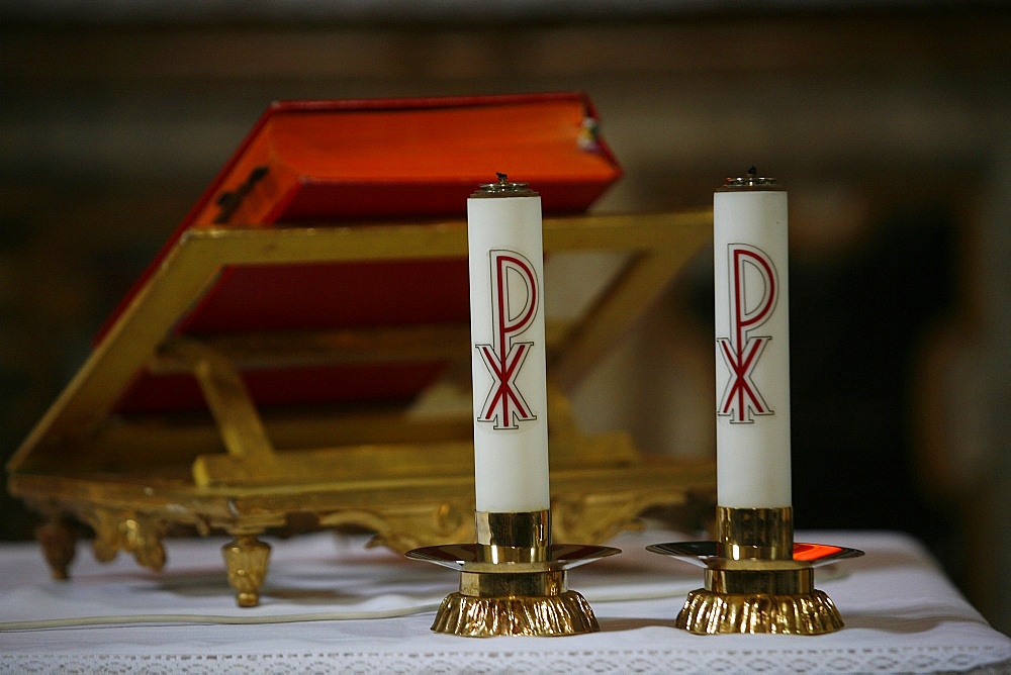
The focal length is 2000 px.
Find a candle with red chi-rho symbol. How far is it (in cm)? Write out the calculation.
Position in the image: (507, 347)
Edge pixels: (503, 174), (513, 510)
Apparent size = √((513 - 503)² + (510 - 174)²) = 336 px
Actual size ≈ 16.7 cm
Depth = focal length · actual size / apparent size = 2000 · 16.7 / 336 = 99.4 cm
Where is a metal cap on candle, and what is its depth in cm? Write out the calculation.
Position in the image: (503, 189)
Edge pixels: (470, 195), (537, 194)
Apparent size = √((537 - 470)² + (195 - 194)²) = 67 px
Actual size ≈ 3.3 cm
Depth = focal length · actual size / apparent size = 2000 · 3.3 / 67 = 98.5 cm
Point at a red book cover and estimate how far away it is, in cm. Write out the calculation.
Position in the image: (366, 190)
Edge pixels: (119, 404), (584, 97)
Apparent size = √((584 - 119)² + (404 - 97)²) = 557 px
Actual size ≈ 33.7 cm
Depth = focal length · actual size / apparent size = 2000 · 33.7 / 557 = 121.0 cm
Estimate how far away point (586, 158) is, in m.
1.215
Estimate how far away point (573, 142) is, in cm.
122.3
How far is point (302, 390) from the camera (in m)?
1.401
